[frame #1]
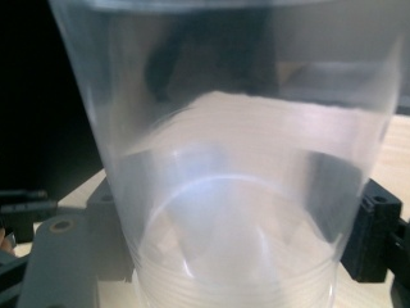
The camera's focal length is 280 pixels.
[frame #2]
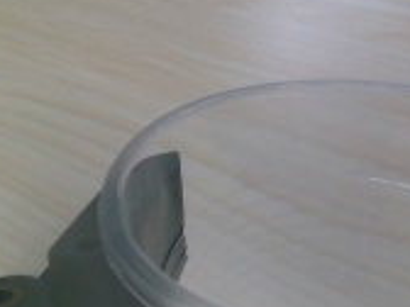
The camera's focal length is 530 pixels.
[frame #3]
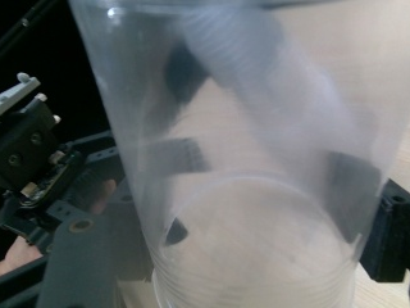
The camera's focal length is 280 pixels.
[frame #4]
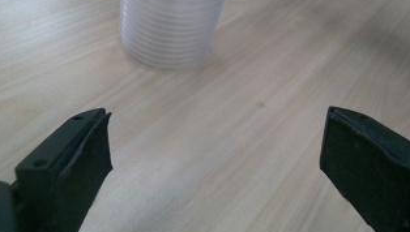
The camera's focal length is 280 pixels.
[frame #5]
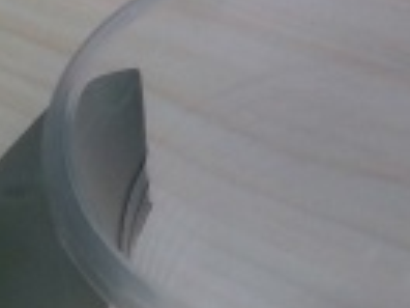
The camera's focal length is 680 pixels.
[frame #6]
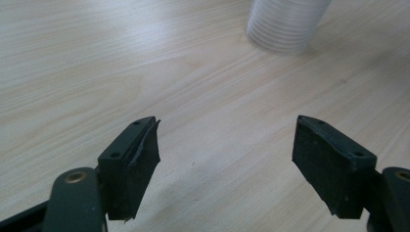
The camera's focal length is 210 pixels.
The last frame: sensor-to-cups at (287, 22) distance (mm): 200
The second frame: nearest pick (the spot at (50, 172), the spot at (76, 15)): spot at (50, 172)
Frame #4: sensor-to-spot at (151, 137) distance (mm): 173
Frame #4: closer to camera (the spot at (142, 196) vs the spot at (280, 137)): spot at (142, 196)
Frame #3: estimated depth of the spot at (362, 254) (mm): 80
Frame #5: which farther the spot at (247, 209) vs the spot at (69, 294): spot at (247, 209)
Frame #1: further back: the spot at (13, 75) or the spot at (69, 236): spot at (13, 75)
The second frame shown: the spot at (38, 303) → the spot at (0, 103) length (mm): 252
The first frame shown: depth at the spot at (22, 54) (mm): 534
